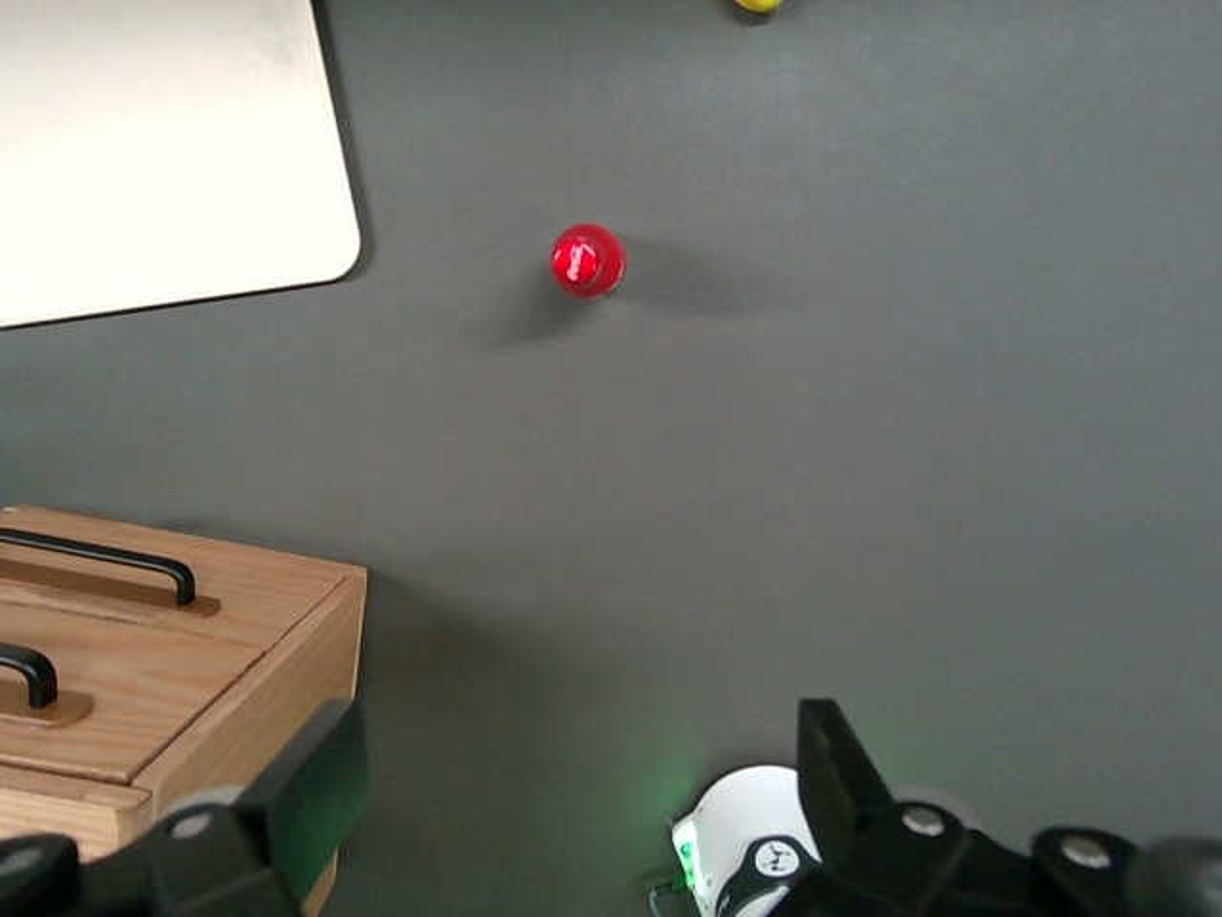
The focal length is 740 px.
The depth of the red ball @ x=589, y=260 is 48cm.
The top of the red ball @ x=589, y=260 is 16cm above the work surface.
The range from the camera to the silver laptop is 61cm.
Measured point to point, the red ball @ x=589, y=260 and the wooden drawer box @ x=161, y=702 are 39cm apart.
